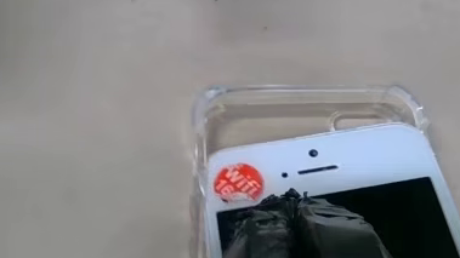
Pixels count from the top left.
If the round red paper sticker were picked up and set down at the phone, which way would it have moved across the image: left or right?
right
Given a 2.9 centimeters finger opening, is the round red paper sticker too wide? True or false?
false
